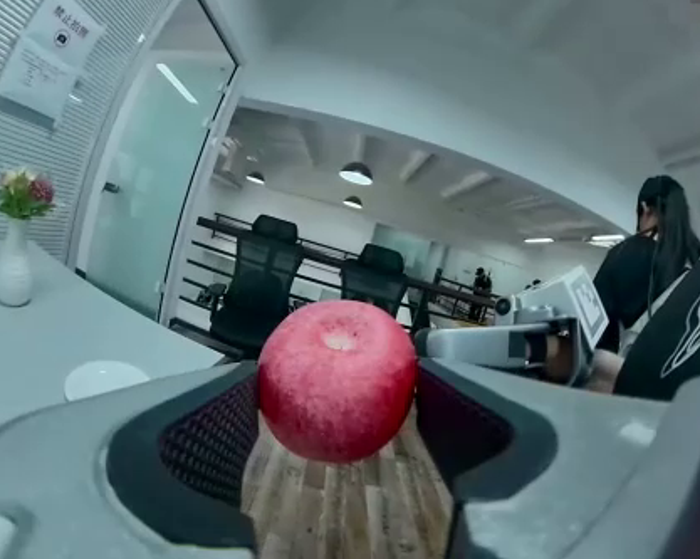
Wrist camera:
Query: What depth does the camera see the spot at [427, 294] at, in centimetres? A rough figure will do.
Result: roughly 214 centimetres
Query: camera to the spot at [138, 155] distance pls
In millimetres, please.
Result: roughly 1529 millimetres
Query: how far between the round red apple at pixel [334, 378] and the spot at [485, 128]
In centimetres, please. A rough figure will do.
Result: roughly 260 centimetres
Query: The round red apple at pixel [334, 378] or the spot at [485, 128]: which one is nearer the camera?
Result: the round red apple at pixel [334, 378]
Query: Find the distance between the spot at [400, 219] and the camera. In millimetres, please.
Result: roughly 4393 millimetres
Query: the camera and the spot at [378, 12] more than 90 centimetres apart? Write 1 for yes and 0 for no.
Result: 1
